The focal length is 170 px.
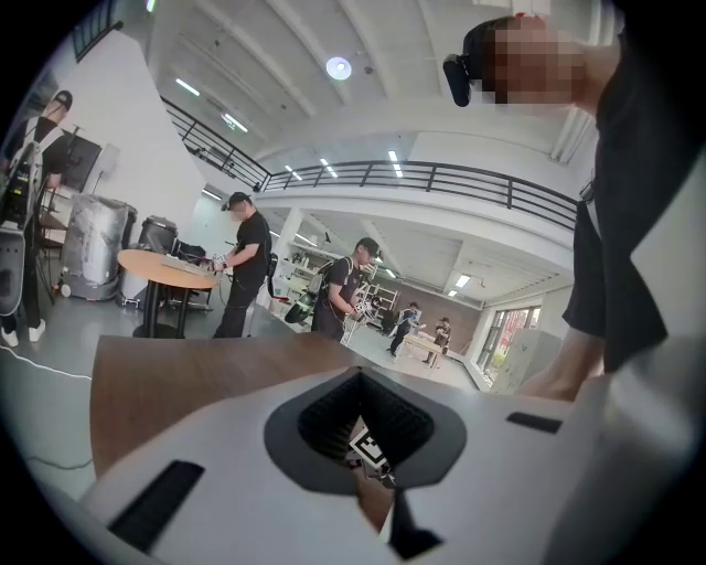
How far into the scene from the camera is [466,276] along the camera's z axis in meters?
3.12

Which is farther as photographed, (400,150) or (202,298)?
(400,150)

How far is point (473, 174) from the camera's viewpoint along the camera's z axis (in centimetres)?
205.1

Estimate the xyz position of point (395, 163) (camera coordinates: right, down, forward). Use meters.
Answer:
(0.718, -2.196, 2.626)

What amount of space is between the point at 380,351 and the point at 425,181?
156.77 inches

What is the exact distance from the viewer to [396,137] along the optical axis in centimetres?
387.8

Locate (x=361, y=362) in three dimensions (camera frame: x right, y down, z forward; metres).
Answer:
(0.031, 0.477, 0.951)

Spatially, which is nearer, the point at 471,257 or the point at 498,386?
the point at 498,386

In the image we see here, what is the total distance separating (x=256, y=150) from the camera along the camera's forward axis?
5.36m

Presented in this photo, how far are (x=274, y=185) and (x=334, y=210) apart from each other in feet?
11.11

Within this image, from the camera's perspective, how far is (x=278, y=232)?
6.73 m

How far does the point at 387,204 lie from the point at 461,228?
1.10 metres

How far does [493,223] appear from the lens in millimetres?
1687

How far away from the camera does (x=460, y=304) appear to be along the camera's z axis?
5.25 meters

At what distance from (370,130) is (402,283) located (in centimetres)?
479.2

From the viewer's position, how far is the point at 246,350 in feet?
1.99

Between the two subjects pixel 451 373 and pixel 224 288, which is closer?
pixel 224 288
